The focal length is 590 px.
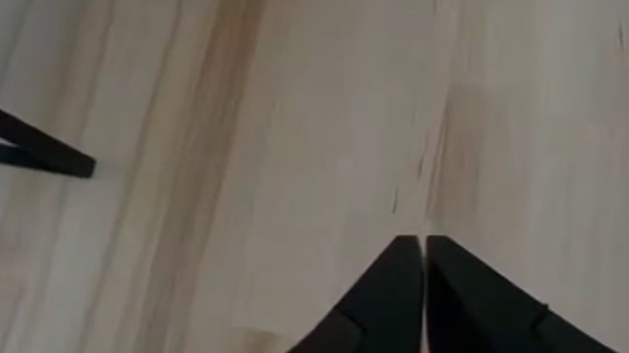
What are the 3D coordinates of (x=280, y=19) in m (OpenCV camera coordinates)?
(-0.019, -0.090, 0.336)

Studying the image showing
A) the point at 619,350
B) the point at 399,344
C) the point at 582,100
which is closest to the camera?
the point at 399,344

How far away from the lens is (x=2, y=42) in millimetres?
365

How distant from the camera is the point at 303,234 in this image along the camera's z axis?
0.298m

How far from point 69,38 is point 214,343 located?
0.650 feet

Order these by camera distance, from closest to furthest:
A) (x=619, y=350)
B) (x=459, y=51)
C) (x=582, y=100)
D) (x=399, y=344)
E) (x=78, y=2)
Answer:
(x=399, y=344) → (x=619, y=350) → (x=582, y=100) → (x=459, y=51) → (x=78, y=2)

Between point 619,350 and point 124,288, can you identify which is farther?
point 124,288

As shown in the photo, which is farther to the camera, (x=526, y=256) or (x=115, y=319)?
(x=115, y=319)

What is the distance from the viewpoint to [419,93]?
308 millimetres

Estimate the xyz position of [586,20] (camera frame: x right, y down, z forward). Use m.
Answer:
(0.147, -0.084, 0.301)

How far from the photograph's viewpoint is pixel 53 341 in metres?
0.307

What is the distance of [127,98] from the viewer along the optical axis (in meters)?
0.339

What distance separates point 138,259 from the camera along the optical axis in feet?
1.020

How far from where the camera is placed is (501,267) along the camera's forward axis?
10.85 inches

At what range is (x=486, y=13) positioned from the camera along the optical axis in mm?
313

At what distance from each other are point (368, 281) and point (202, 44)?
0.281 meters

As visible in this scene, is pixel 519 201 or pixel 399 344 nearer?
pixel 399 344

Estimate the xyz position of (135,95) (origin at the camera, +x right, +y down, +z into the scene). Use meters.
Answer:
(-0.099, -0.046, 0.339)

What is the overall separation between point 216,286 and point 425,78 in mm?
152

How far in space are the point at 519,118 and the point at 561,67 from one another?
1.45 inches

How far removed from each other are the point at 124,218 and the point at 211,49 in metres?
0.104

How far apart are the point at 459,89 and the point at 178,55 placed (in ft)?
0.521

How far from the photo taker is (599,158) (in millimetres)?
280
